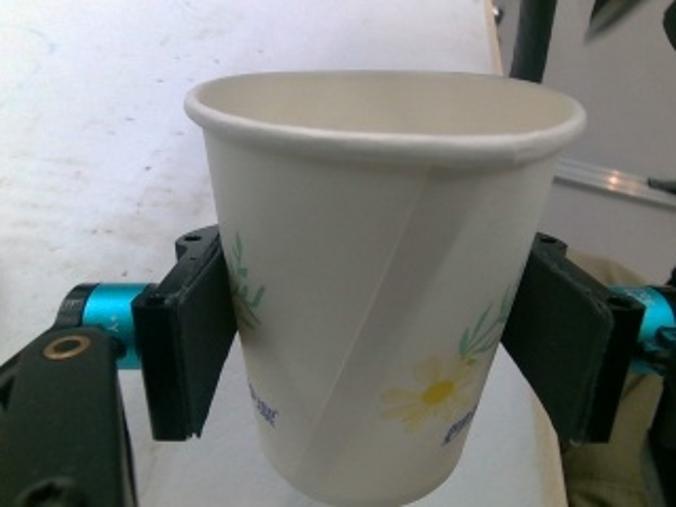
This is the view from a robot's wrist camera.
### What's the 3D distance pixel (235, 383) to pixel (286, 246)?
Approx. 13 cm.

### What's the 3D distance pixel (102, 216) to pixel (522, 155)?
Approx. 21 cm.

### What's the 3D distance pixel (630, 189) to pixel (269, 393)?
Approx. 123 cm.

### How far does pixel (286, 246) lie from the point of view of this shot?
Approx. 7 cm.

### I want to know how far pixel (269, 393) is from the camera.
Approx. 9 cm.

### Is the separation between pixel (110, 457) and the camera under 2 cm?
No.

### Please tell me the depth of pixel (102, 216) as seen from the camera.
Approx. 22 cm.

### Between pixel (522, 155) and pixel (630, 189), how much farther out is the latter?
Approx. 103 cm.

